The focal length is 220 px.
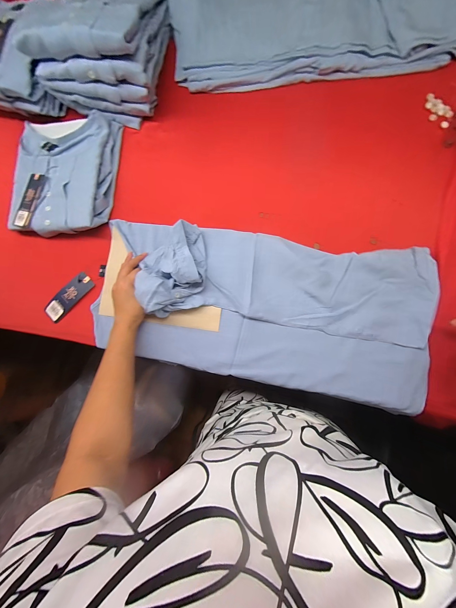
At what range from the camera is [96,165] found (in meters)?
0.470

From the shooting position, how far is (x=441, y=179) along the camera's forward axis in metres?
0.402

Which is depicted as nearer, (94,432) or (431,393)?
(94,432)

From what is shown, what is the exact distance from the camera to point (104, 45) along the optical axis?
1.203ft

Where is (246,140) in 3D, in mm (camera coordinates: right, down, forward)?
(41, -356, 479)

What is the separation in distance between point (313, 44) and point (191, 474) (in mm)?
723

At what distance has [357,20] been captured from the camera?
1.403 ft

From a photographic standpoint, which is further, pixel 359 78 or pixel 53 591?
pixel 359 78

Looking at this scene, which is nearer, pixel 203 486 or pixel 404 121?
pixel 203 486

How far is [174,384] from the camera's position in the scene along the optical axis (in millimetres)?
1027

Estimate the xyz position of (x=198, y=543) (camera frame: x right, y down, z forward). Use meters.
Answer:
(-0.021, 0.175, 0.161)

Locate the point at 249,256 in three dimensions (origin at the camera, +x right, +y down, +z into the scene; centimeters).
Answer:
(4.0, -9.0, 41.6)

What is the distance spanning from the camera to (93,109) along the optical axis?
47.1 cm

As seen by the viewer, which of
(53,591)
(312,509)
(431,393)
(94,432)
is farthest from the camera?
(431,393)

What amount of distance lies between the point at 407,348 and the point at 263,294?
258 millimetres

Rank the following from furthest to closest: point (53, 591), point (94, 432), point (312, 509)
point (94, 432), point (312, 509), point (53, 591)

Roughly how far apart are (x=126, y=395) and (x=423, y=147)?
2.293 ft

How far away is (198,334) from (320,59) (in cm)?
58.4

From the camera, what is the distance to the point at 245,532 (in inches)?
6.70

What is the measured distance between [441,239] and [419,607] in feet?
1.539

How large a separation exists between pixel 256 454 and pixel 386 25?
76.9 cm

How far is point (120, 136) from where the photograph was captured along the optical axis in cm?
49.6

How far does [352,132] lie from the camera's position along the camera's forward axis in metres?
0.451
